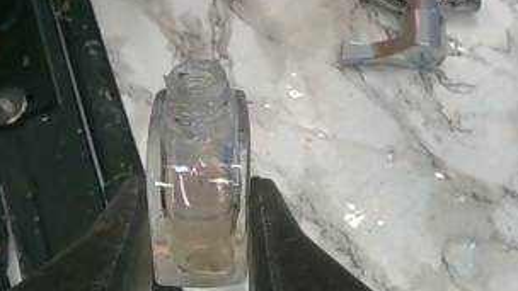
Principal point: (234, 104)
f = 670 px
<question>What is the position of the bottle expressed in the camera frame? Axes: x forward, y left, z up. Answer in inches.</question>
<answer>(5.1, 0.3, -0.3)</answer>
